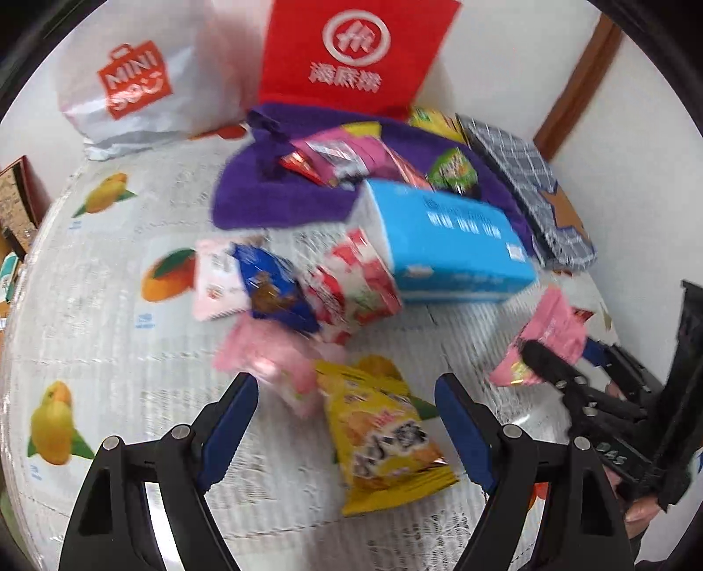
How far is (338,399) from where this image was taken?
0.428 ft

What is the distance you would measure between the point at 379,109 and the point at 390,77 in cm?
5.5

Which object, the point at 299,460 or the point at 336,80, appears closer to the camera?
the point at 299,460

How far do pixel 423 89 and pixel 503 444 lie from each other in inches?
22.81

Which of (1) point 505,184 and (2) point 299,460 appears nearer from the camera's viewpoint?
(2) point 299,460

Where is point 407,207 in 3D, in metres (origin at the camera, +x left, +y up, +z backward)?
(-0.044, 0.070, -0.182)

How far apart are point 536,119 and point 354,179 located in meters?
0.664

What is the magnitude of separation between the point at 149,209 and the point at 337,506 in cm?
28.8

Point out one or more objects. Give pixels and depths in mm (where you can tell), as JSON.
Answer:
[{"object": "pale pink packet", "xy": [264, 356], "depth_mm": 147}, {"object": "yellow snack packet", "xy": [382, 435], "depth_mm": 112}, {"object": "fruit-print tablecloth", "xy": [88, 272]}]

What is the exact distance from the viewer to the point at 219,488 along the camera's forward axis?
0.380 feet

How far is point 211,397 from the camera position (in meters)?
0.144

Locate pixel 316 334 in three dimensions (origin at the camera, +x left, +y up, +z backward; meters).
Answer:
(0.019, -0.019, -0.173)

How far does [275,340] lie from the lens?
151 millimetres

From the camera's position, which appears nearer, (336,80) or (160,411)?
(160,411)

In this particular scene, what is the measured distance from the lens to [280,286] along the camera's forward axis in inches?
6.43

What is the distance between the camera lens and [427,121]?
36.2 cm

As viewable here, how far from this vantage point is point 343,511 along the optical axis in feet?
0.398

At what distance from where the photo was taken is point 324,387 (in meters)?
0.135
